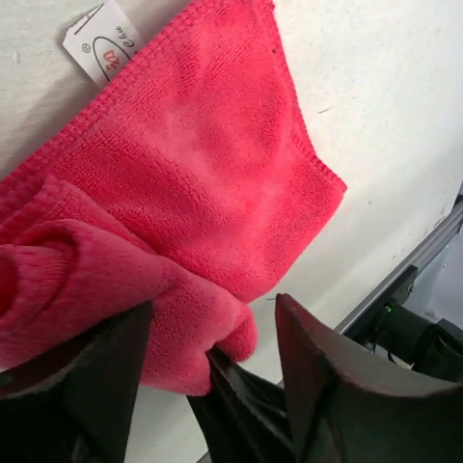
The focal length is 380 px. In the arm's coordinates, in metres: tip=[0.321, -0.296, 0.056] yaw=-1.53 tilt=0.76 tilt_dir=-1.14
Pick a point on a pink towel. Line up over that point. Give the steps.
Pink towel: at (182, 192)
Spot straight below the gripper: (199, 286)
Gap right in the image ≈ 0.009 m, ignoring height (the point only appears left of the landing spot because of the viewpoint)
Gap up in the image ≈ 0.032 m
Image right, in the arm's axes = (cos(yaw), sin(yaw)) = (cos(-1.53), sin(-1.53)) = (0.041, -0.999)
Image up, in the arm's axes = (-sin(yaw), cos(yaw)) = (0.999, 0.041)
Move = gap right · image right + gap up · image up = 0.009 · (0.041, -0.999) + 0.032 · (0.999, 0.041) = (0.032, -0.008) m
Goal = tip + move = (0.321, -0.296) + (0.032, -0.008) = (0.353, -0.304) m
Distance to move = √(0.032² + (-0.008)²) = 0.033 m
Lined up before the move (within 0.02 m)? 0.033 ≥ 0.02, so no
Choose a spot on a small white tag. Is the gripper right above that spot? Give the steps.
Small white tag: at (103, 40)
Spot straight below the gripper: (199, 286)
Gap right in the image ≈ -0.006 m
Gap up in the image ≈ 0.087 m
Image right, in the arm's axes = (cos(yaw), sin(yaw)) = (cos(-1.53), sin(-1.53)) = (0.041, -0.999)
Image up, in the arm's axes = (-sin(yaw), cos(yaw)) = (0.999, 0.041)
Move = gap right · image right + gap up · image up = -0.006 · (0.041, -0.999) + 0.087 · (0.999, 0.041) = (0.087, 0.010) m
Goal = tip + move = (0.321, -0.296) + (0.087, 0.010) = (0.408, -0.286) m
Distance to move = √(0.087² + 0.010²) = 0.088 m
Lined up (within 0.02 m)? 0.088 ≥ 0.02, so no
